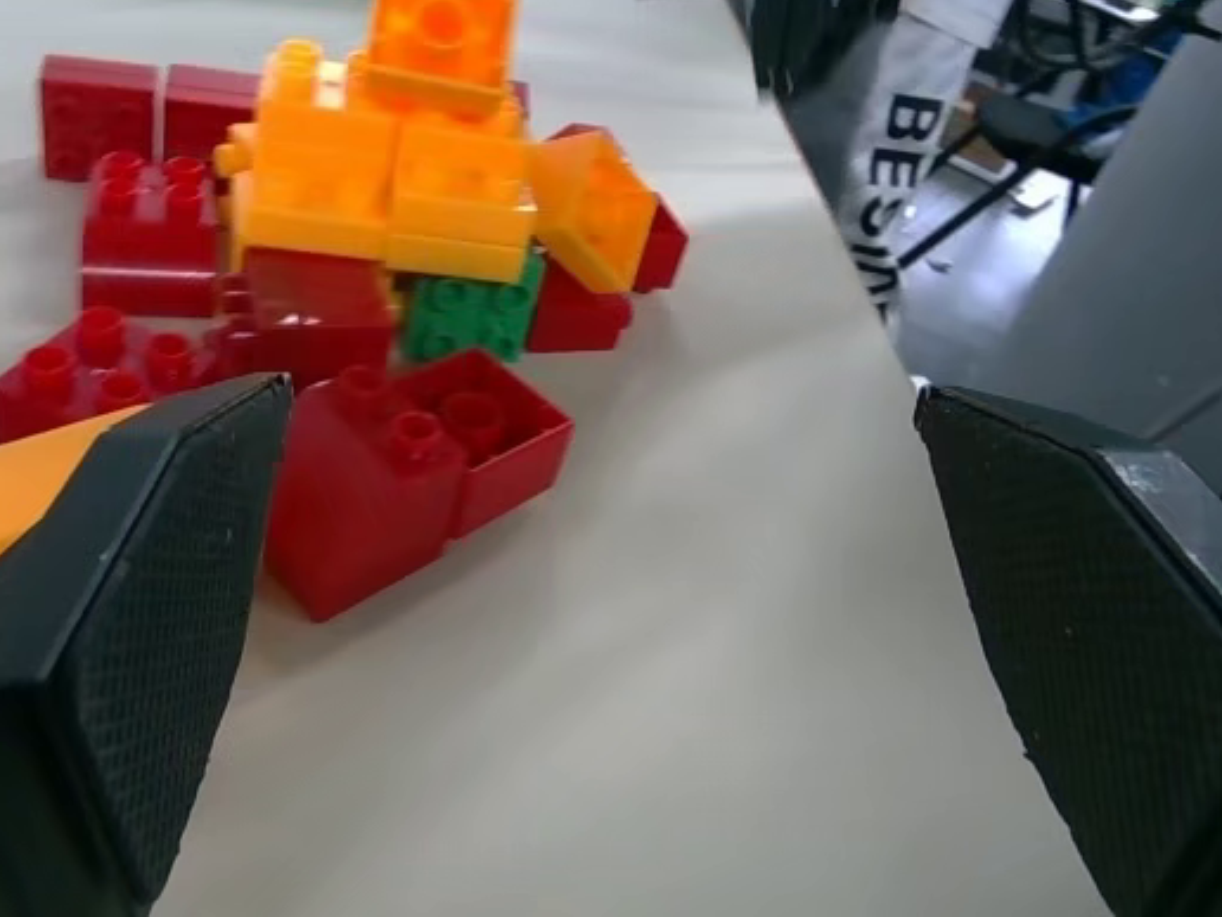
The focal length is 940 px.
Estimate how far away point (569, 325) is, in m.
0.25
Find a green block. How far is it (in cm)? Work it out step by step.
Pixel: (455, 313)
Opposite edges: (410, 305), (534, 305)
Size in the image = 534 - 410 = 124 px
Real size ≈ 3.0 cm
Depth = focal length * real size / size in the image = 940 * 3.0 / 124 = 22.7 cm
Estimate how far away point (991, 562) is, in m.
0.09
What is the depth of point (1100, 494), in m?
0.07
